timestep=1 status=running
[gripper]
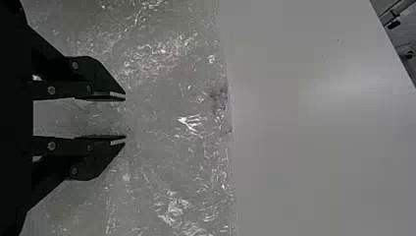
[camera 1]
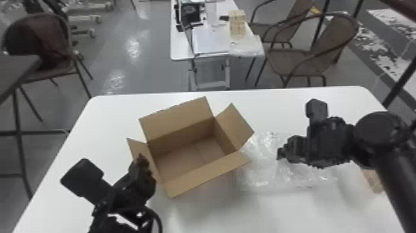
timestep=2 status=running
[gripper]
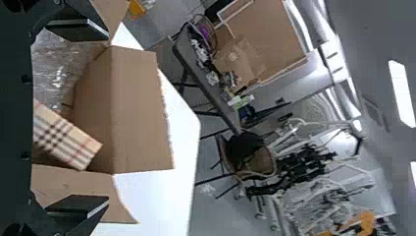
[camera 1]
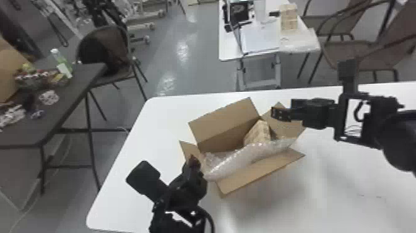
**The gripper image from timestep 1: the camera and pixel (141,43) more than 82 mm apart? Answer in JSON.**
{"estimate": true}

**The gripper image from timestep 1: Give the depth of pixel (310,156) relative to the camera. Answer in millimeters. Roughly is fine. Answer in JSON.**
{"estimate_mm": 213}

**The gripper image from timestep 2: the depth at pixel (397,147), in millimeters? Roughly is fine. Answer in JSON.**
{"estimate_mm": 4320}

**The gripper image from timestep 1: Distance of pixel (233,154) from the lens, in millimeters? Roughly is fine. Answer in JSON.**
{"estimate_mm": 188}

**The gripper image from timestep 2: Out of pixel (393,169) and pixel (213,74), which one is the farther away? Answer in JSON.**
{"estimate": "pixel (393,169)"}

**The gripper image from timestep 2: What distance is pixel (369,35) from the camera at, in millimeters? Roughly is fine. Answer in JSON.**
{"estimate_mm": 3168}

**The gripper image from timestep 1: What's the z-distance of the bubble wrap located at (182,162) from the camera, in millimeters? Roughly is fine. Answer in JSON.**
{"estimate_mm": 166}

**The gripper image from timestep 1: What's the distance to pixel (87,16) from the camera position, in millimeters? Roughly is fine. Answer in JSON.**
{"estimate_mm": 186}

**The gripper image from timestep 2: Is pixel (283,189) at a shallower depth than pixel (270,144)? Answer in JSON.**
{"estimate": true}

